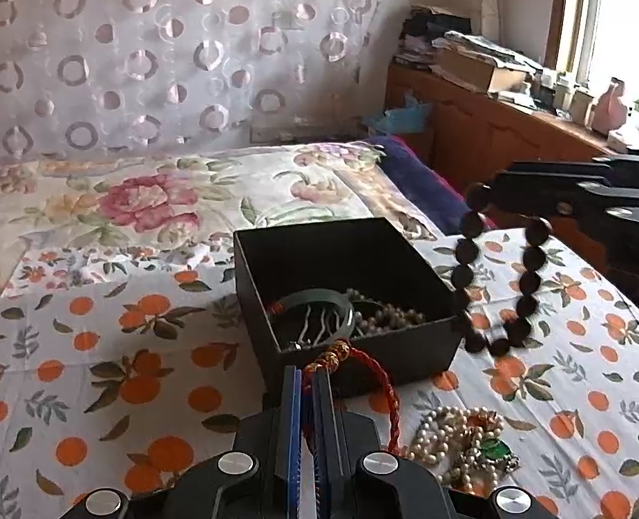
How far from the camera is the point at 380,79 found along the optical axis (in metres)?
2.134

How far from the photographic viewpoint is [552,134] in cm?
130.6

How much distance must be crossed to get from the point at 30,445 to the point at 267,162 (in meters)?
1.141

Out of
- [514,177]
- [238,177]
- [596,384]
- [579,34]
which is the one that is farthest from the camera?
[579,34]

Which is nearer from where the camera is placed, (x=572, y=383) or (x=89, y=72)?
(x=572, y=383)

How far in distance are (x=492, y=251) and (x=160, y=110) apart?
180.6cm

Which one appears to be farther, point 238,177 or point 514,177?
point 238,177

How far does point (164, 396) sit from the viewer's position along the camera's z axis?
24.6 cm

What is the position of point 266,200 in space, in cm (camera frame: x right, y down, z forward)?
(-13.2, -14.9, 106.5)

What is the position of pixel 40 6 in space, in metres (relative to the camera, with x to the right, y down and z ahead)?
(-1.191, -1.113, 1.301)

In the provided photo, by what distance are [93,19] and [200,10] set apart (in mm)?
487

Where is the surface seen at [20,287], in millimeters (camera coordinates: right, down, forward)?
(-573, 50, 669)

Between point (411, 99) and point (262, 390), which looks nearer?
point (262, 390)

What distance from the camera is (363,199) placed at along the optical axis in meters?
1.124

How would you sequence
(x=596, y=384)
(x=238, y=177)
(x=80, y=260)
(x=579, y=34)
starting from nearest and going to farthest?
(x=596, y=384)
(x=80, y=260)
(x=238, y=177)
(x=579, y=34)

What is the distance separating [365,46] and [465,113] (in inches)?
27.00

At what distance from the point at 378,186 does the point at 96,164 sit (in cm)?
87.5

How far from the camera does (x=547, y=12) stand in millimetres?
1539

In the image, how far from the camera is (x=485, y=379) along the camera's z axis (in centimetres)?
28.2

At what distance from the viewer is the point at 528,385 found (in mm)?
279

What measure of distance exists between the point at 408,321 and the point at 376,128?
170.1cm

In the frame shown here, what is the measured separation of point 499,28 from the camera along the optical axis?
1.814 m

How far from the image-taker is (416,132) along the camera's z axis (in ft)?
6.125
